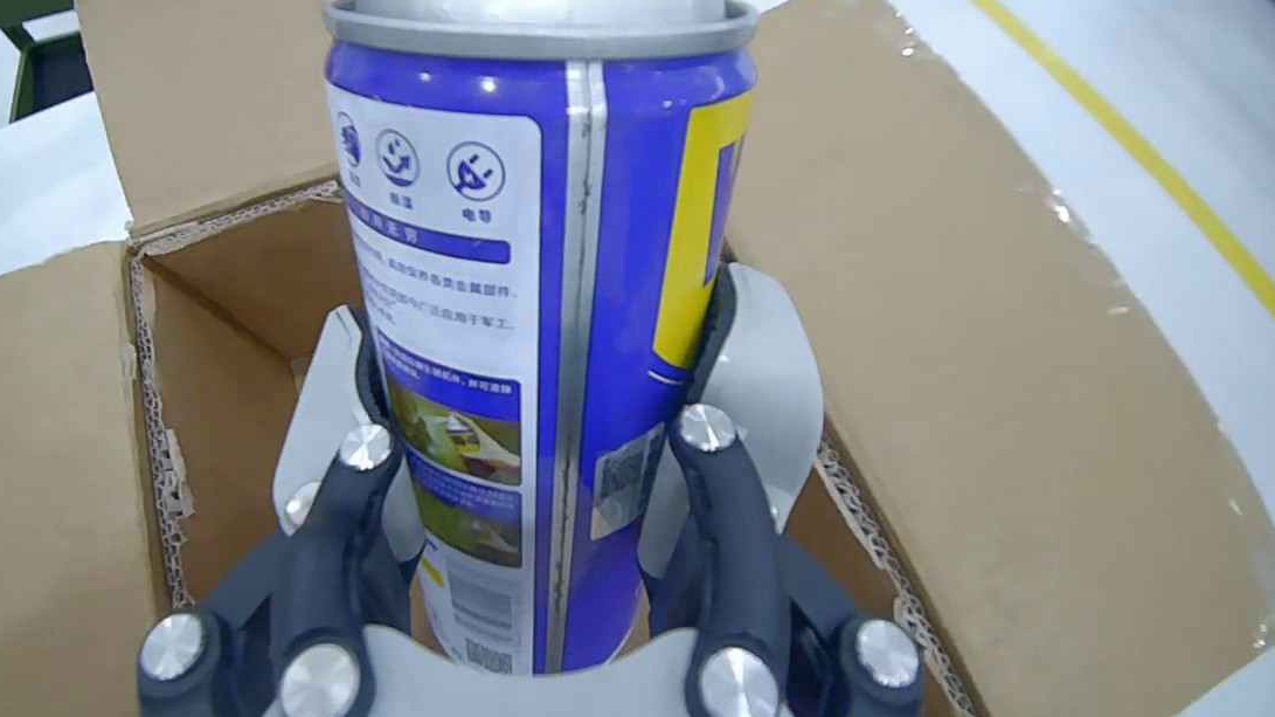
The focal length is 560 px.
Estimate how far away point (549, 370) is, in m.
0.083
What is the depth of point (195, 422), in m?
0.221
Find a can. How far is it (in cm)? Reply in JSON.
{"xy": [540, 102], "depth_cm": 6.4}
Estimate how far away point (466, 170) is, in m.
0.068
